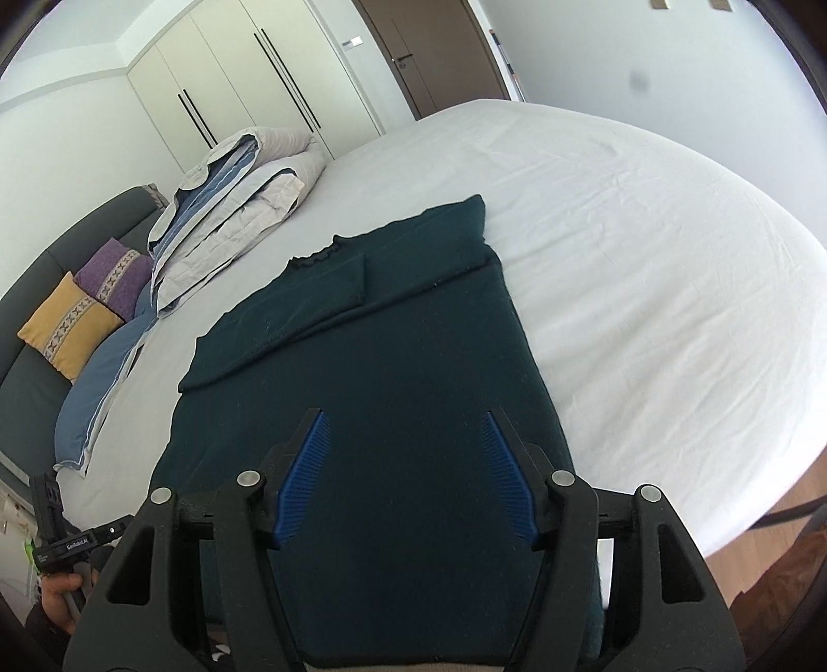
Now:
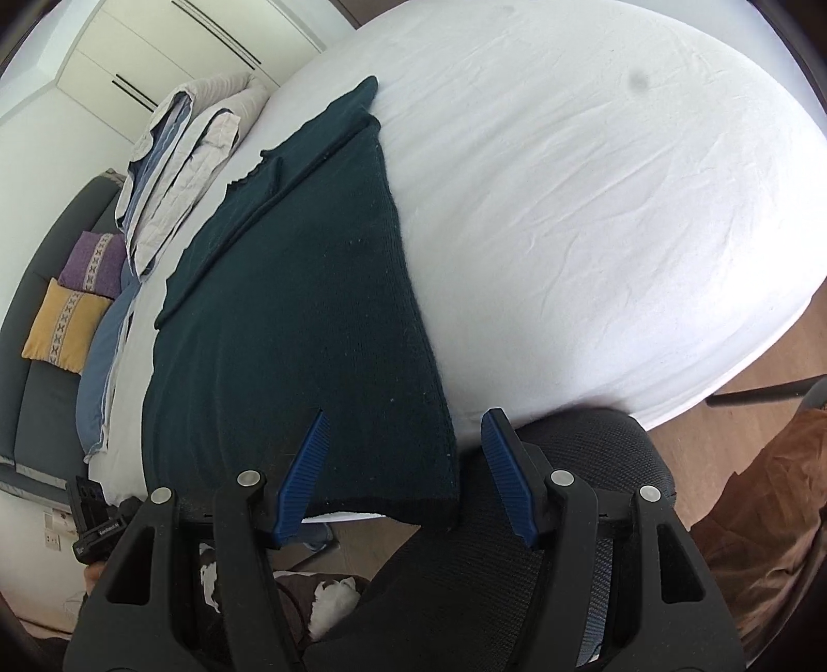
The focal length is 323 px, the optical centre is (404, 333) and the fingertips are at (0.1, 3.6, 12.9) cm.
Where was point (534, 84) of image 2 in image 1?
[663, 268]
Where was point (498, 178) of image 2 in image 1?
[652, 385]
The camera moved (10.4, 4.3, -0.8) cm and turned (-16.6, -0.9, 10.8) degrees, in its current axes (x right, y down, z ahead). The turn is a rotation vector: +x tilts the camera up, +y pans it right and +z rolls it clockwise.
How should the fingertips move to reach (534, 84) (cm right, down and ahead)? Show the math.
In image 1: (663, 268)
Lens distortion: too large to triangulate
Depth by eye ≈ 17.9 cm
Right of the camera ≈ 10.2 cm
Down from the camera ≈ -19.5 cm
Offset = (right, down, depth) - fingertips = (10.2, -19.5, 17.9) - (0.1, 3.6, 12.9) = (10.1, -23.1, 5.0) cm
Between the fingers? no
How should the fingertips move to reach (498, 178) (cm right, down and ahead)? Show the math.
In image 1: (652, 385)
Lens distortion: too large to triangulate
Depth by eye ≈ 15.9 cm
Right of the camera ≈ 5.2 cm
Down from the camera ≈ -8.6 cm
Offset = (right, down, depth) - fingertips = (5.2, -8.6, 15.9) - (0.1, 3.6, 12.9) = (5.1, -12.2, 3.0) cm
Between the fingers? no
